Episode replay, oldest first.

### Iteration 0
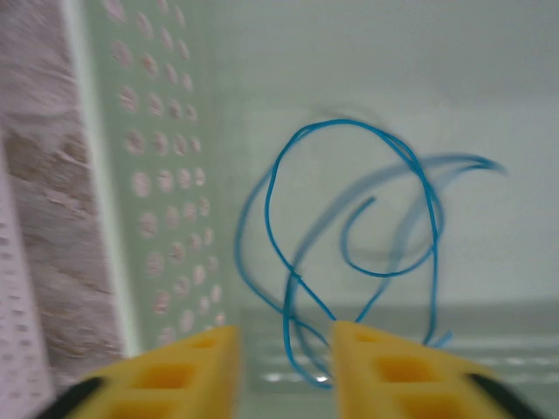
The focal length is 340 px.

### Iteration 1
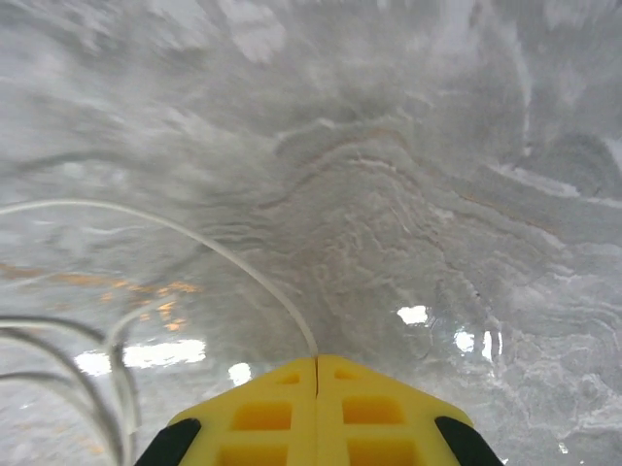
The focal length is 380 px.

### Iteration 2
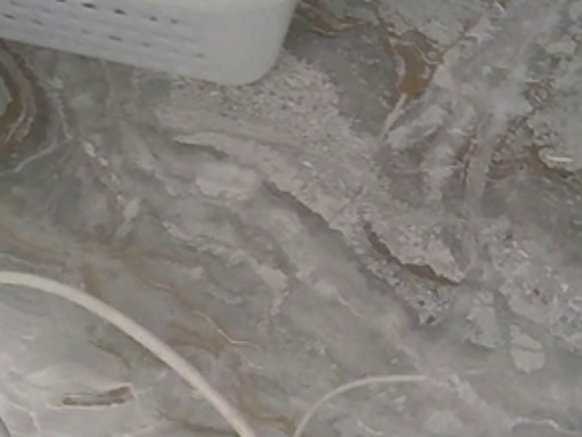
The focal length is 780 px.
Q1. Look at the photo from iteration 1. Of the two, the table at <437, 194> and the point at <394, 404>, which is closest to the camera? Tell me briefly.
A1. the point at <394, 404>

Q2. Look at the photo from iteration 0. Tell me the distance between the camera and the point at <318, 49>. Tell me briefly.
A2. Roughly 165 mm.

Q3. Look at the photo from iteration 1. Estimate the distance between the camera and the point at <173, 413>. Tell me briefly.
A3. The camera is 106 mm from the point at <173, 413>.

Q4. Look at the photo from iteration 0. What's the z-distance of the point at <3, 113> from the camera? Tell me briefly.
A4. 203 mm or so.

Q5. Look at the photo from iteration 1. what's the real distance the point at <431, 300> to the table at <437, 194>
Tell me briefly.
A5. It comes to 28 mm.

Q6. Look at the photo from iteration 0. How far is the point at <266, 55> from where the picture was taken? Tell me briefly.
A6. I'd say 170 mm.

